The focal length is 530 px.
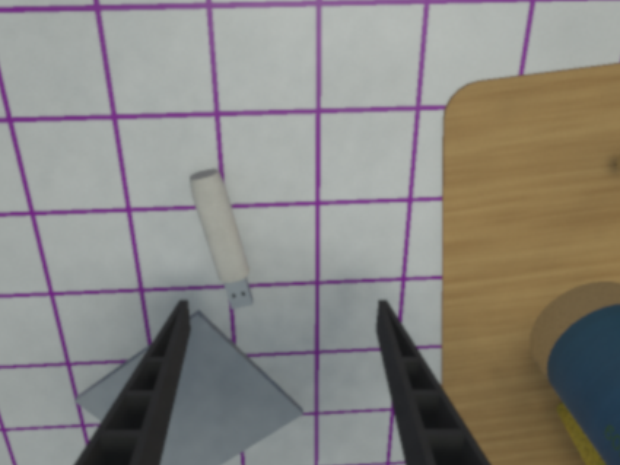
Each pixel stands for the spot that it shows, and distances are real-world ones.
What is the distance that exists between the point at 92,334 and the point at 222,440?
74 mm

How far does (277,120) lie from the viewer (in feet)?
0.572

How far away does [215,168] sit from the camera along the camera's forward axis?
0.180 m

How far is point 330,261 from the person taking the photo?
0.660 ft

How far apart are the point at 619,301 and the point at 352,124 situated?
12.0cm

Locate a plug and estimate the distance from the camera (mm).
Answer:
(222, 235), 181 mm

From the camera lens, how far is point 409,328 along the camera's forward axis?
0.219m

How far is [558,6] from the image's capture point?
0.166 m

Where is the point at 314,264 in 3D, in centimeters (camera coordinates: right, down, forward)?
(0.1, 1.2, 20.1)

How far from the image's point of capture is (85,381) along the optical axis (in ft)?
0.712

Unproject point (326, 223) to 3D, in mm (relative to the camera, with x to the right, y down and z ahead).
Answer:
(6, -3, 194)

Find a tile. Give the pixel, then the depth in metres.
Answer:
(207, 403), 0.223 metres

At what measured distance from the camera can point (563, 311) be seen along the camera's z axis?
0.209 m

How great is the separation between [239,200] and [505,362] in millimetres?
132

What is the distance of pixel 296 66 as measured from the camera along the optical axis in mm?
167
